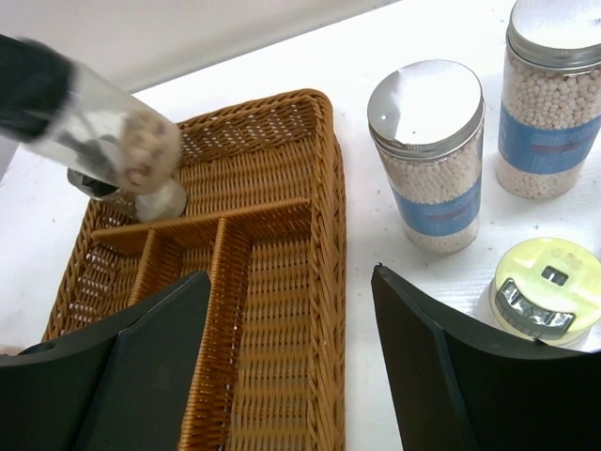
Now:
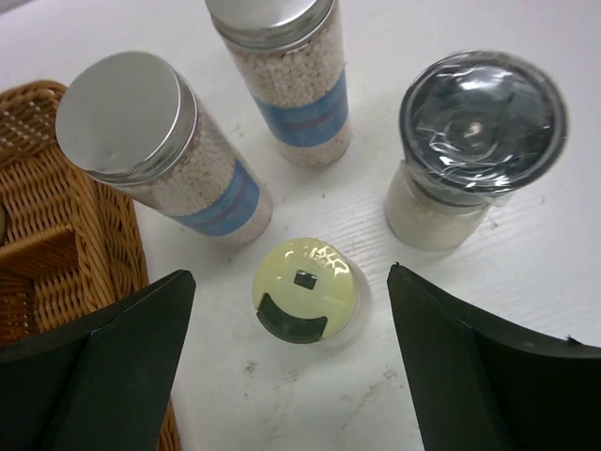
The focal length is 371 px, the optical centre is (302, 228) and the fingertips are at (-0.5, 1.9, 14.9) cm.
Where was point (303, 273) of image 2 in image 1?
[552, 270]
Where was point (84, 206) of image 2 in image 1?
[325, 186]
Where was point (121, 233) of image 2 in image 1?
[336, 219]
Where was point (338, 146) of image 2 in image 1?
[567, 181]
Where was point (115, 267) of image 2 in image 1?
[332, 242]
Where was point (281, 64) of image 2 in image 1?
[564, 84]
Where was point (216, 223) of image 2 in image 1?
[443, 220]
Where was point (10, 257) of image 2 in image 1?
[254, 215]
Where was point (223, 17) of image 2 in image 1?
[522, 35]
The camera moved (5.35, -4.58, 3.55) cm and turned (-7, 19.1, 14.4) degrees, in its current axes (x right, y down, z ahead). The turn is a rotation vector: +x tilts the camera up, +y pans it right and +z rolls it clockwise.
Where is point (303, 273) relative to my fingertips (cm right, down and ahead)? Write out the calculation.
Match in image 1: (552, 270)
Lens distortion: small
Without the rotation = (552, 270) rotated by (7, -19.1, -14.4) degrees = (399, 181)
Disparity in x = 399 - 303 = 96 px
Pixels from centre = 399 - 302 = 97 px
Depth = (focal length × move right - pixels from centre × move ahead) / disparity = (371 × 5.35 - 97 × 3.55) / 96 = (1984.85 - 344.35) / 96 = 1640.5 / 96 = 17.1 cm
Right of the camera = (x - centre x) × depth / focal length = (303 - 302) × 17.1 / 371 = 0.0 cm
Down from the camera = (y - centre y) × depth / focal length = (273 - 228) × 17.1 / 371 = 2.1 cm
Offset = (right, down, depth) - fingertips = (0.0, 2.1, 17.1) - (-0.5, 1.9, 14.9) = (0.5, 0.2, 2.2) cm
Between the fingers? maybe
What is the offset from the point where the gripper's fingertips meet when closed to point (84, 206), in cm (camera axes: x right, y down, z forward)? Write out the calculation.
Match in image 1: (325, 186)
Lens distortion: small
Without the rotation = (325, 186) rotated by (7, -19.1, -14.4) degrees = (181, 148)
Disparity in x = 181 - 84 = 97 px
Pixels from centre = 181 - 302 = -121 px
Depth = (focal length × move right - pixels from centre × move ahead) / disparity = (371 × 5.35 - (-121) × 3.55) / 97 = (1984.85 - (-429.55)) / 97 = 2414.4 / 97 = 24.9 cm
Right of the camera ≈ -14.9 cm
Down from the camera ≈ -1.5 cm
Offset = (right, down, depth) - fingertips = (-14.9, -1.5, 24.9) - (-0.5, 1.9, 14.9) = (-14.4, -3.4, 10.0) cm
Between the fingers? no
